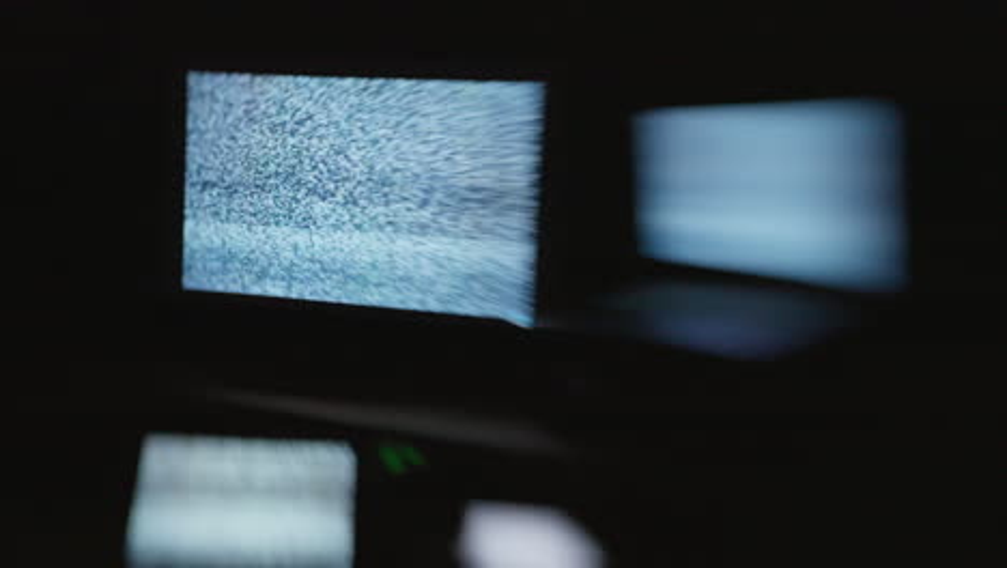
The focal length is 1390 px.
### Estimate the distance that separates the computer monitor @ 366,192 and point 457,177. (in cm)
12.0 cm.

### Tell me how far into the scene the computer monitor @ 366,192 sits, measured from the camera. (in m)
1.748 m.

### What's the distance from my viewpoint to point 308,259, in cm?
178.6 cm.

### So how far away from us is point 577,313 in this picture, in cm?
178.8 cm.

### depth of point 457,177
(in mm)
1715 mm.

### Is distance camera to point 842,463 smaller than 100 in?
Yes.

